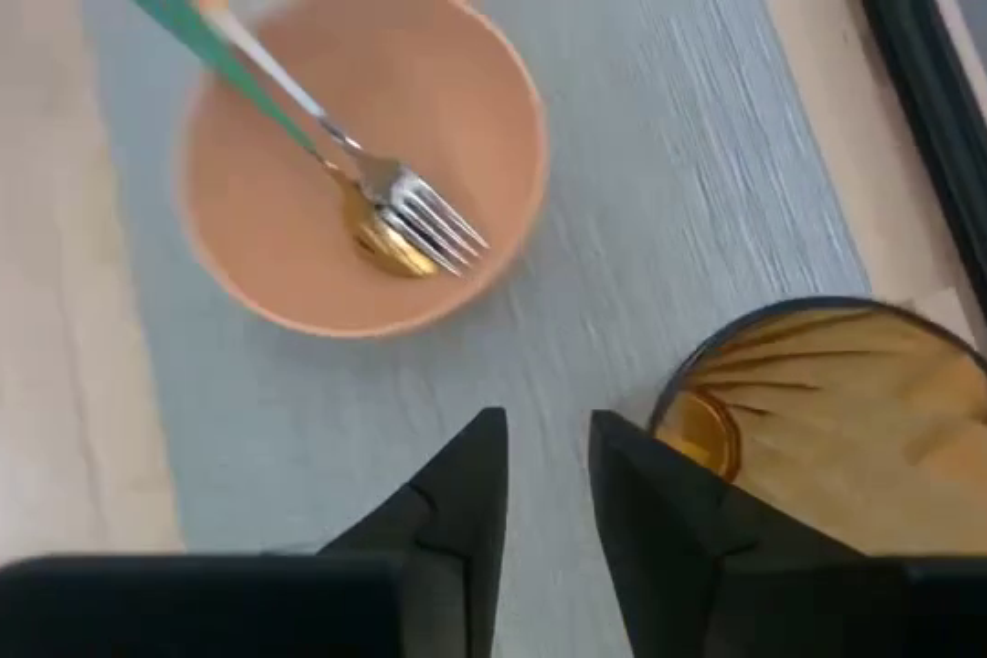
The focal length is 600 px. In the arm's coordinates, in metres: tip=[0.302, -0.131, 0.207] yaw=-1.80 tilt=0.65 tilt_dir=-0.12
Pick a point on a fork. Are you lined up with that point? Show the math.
Fork: at (386, 207)
Where the gripper would land, going straight down: (547, 479)
Offset right in the picture ≈ -0.075 m
Offset up in the picture ≈ 0.126 m
Picture right, in the arm's axes = (cos(yaw), sin(yaw)) = (cos(-1.80), sin(-1.80)) = (-0.227, -0.974)
Picture up, in the arm's axes = (-sin(yaw), cos(yaw)) = (0.974, -0.227)
Move = offset right · picture right + offset up · picture up = -0.075 · (-0.227, -0.974) + 0.126 · (0.974, -0.227) = (0.140, 0.044) m
Target = tip + move = (0.302, -0.131) + (0.140, 0.044) = (0.442, -0.087) m
Distance to move = √(0.140² + 0.044²) = 0.147 m
Lined up (within 0.02 m)? 0.147 ≥ 0.02, so no
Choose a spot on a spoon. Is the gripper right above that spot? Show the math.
Spoon: at (386, 254)
Where the gripper would land, going straight down: (547, 479)
Offset right in the picture ≈ -0.077 m
Offset up in the picture ≈ 0.106 m
Picture right, in the arm's axes = (cos(yaw), sin(yaw)) = (cos(-1.80), sin(-1.80)) = (-0.227, -0.974)
Picture up, in the arm's axes = (-sin(yaw), cos(yaw)) = (0.974, -0.227)
Move = offset right · picture right + offset up · picture up = -0.077 · (-0.227, -0.974) + 0.106 · (0.974, -0.227) = (0.121, 0.051) m
Target = tip + move = (0.302, -0.131) + (0.121, 0.051) = (0.423, -0.080) m
Distance to move = √(0.121² + 0.051²) = 0.131 m
Lined up (within 0.02 m)? 0.131 ≥ 0.02, so no
